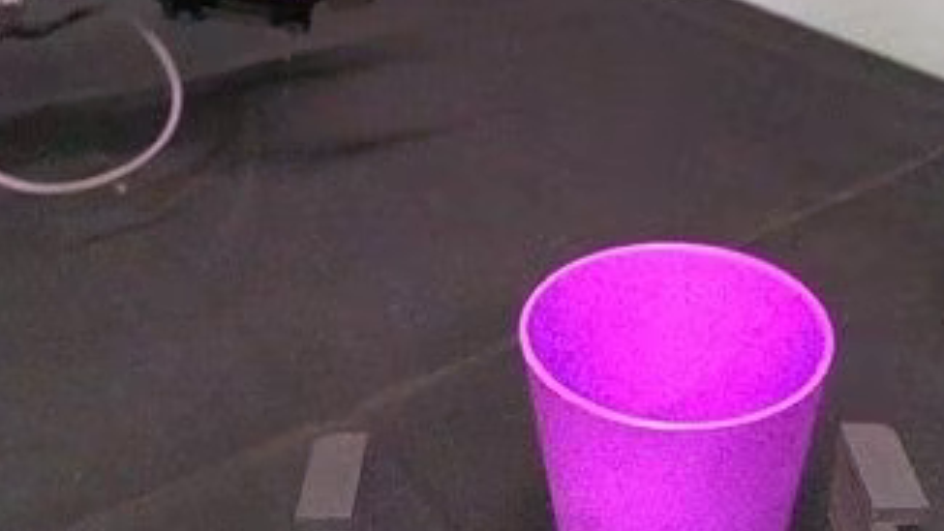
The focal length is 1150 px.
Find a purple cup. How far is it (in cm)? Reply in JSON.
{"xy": [681, 358], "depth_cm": 27.0}
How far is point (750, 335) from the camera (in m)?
0.26
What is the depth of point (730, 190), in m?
0.45
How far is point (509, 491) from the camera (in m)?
0.30
